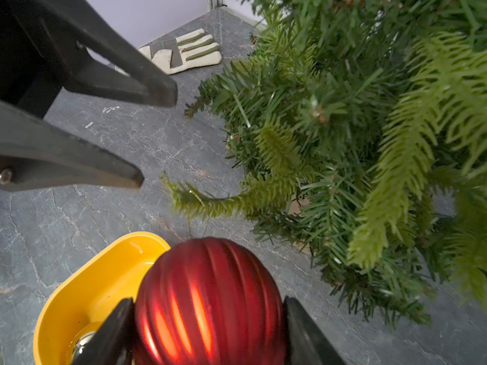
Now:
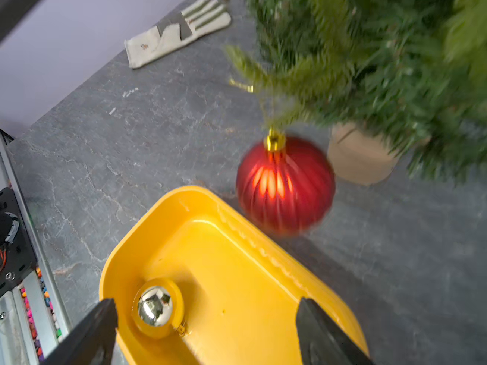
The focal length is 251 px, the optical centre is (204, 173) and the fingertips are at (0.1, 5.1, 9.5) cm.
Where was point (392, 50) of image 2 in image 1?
[330, 185]
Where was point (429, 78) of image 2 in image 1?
[351, 228]
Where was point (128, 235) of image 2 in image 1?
[77, 273]
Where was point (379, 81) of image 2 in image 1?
[313, 213]
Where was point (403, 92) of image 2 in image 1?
[329, 232]
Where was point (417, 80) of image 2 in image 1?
[343, 223]
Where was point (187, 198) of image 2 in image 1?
[141, 242]
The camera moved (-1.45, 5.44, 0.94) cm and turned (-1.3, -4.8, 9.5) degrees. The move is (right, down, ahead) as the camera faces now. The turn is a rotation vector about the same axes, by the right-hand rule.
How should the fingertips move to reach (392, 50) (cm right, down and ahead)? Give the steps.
Same point in image 1: (330, 185)
Lens distortion: small, but non-square pixels can throw off triangulation
Depth ≈ 14.0 cm
Right of the camera ≈ 10.5 cm
Down from the camera ≈ -6.4 cm
From the fingertips = (right, down, depth) - fingertips = (10.5, -6.4, 14.0) - (0.1, 5.1, 9.5) = (10.4, -11.5, 4.5) cm
Between the fingers? no
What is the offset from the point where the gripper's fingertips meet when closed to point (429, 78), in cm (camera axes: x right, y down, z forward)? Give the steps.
Same point in image 1: (351, 228)
Lens distortion: small, but non-square pixels can throw off triangulation
Depth ≈ 12.4 cm
Right of the camera ≈ 11.2 cm
Down from the camera ≈ -4.3 cm
From the fingertips = (right, down, depth) - fingertips = (11.2, -4.3, 12.4) - (0.1, 5.1, 9.5) = (11.1, -9.4, 2.9) cm
Between the fingers? no
